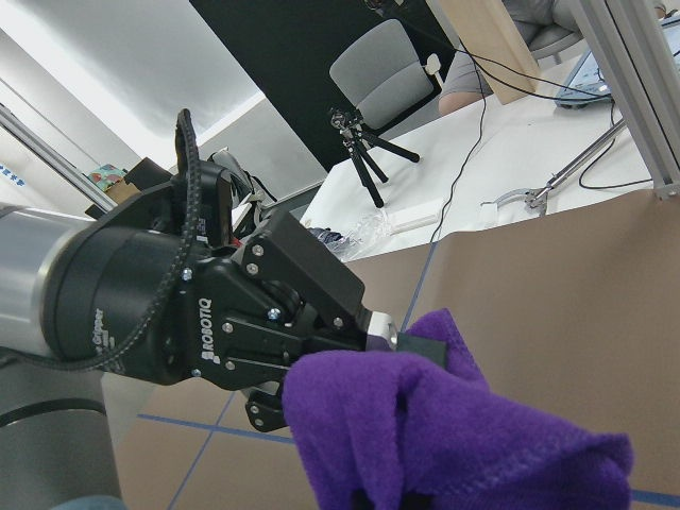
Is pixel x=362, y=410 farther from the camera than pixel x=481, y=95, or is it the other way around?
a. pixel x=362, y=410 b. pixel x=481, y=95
b.
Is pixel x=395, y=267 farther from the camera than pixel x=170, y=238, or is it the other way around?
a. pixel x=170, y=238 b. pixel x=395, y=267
b.
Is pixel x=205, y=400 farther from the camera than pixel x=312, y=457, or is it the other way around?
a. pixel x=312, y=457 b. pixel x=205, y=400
b.
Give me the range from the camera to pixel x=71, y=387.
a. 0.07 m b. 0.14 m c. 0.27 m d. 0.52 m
c.
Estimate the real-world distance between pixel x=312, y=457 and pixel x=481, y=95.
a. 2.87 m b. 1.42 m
b.
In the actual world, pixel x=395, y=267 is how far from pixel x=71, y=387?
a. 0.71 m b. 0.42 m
a.
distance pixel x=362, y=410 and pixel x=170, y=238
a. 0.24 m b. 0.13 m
b.
